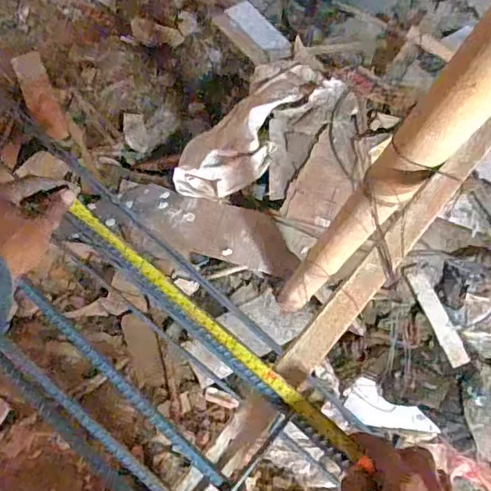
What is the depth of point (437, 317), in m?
1.317
